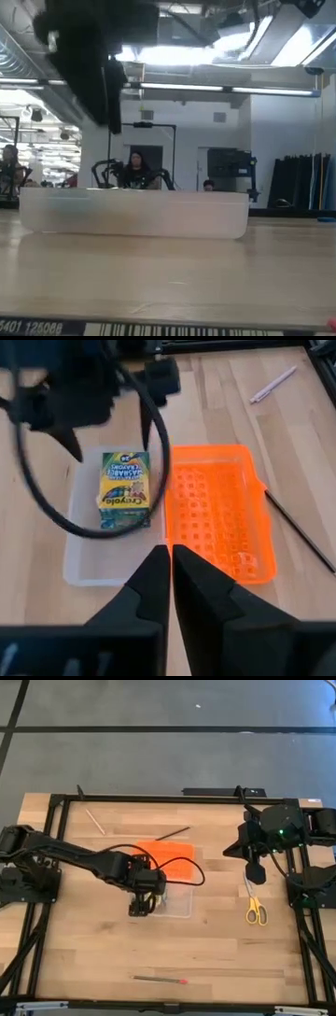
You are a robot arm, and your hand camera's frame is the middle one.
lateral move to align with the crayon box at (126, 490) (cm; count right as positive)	-3.3
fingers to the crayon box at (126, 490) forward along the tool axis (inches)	12.5
